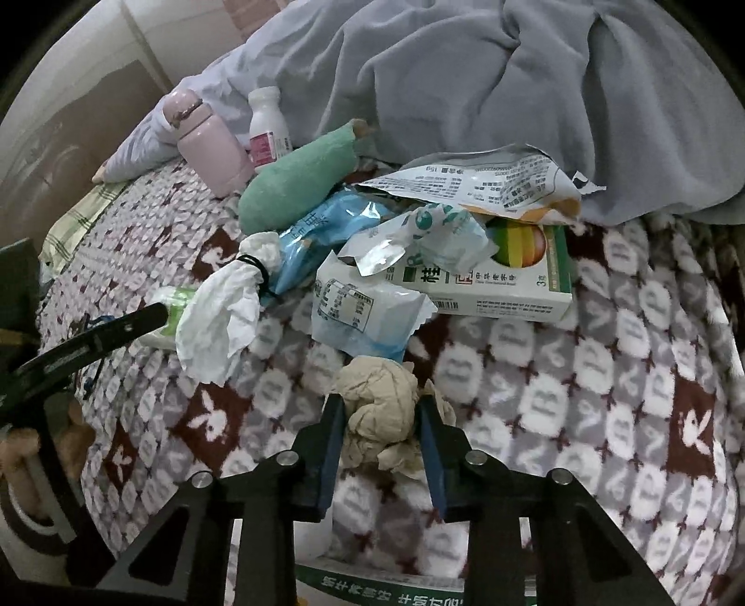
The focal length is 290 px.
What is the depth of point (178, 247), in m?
0.278
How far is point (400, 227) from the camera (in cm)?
10.9
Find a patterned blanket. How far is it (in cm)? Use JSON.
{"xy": [531, 386], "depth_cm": 12.4}
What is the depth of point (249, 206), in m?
0.203
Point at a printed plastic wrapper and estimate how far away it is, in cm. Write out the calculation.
Pixel: (361, 316)
Endpoints: (347, 353), (383, 276)
Span in pixels = √((383 - 347)² + (353 - 276)²) = 85 px
Actual span ≈ 4.0 cm
Distance = focal length · actual span / span in pixels = 290 · 4.0 / 85 = 13.6 cm
